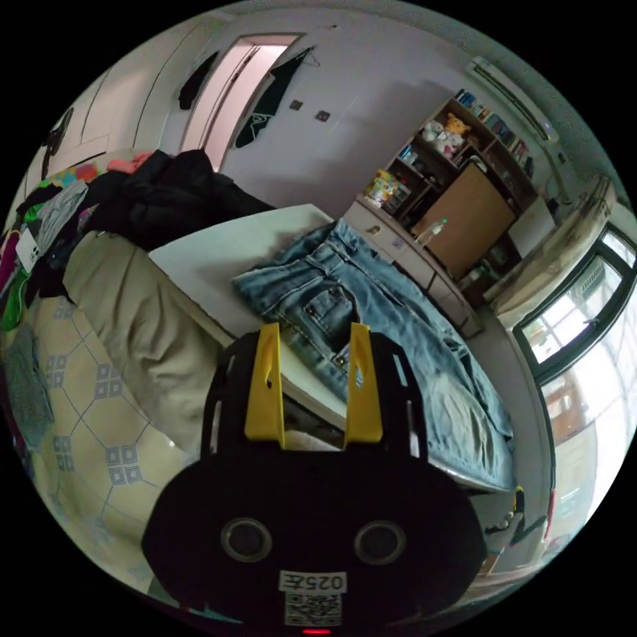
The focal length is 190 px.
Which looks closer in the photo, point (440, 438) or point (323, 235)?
point (440, 438)

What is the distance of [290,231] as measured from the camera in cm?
30.1

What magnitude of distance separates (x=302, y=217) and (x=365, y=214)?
0.769 metres

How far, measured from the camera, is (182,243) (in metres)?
0.164

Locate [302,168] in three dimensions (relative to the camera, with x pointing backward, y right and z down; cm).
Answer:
(-125.8, -18.3, -133.6)

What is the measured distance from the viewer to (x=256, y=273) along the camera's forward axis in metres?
0.189

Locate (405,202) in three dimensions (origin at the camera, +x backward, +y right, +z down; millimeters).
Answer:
(-1103, 596, -892)

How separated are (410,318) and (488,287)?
134.0 cm

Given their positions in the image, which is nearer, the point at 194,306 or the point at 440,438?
the point at 194,306

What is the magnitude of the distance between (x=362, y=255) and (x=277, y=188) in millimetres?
1625

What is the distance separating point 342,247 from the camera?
323 mm

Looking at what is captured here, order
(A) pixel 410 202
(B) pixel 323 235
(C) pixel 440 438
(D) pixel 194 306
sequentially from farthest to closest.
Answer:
(A) pixel 410 202
(B) pixel 323 235
(C) pixel 440 438
(D) pixel 194 306

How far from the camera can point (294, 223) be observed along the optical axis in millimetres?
325

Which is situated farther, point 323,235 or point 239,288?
point 323,235

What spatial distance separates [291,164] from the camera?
1251 mm

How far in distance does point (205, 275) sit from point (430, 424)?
353 mm

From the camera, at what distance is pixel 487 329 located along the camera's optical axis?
1.082m

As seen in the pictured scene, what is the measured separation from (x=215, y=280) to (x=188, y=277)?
0.028m

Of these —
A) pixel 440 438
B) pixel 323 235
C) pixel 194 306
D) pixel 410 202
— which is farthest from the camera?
pixel 410 202

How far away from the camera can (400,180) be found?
1021mm

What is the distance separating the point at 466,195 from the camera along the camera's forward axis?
0.815 m

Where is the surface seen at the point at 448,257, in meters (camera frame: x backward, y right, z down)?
(-1.082, 0.879, -0.468)

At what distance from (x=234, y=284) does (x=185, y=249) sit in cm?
7.6
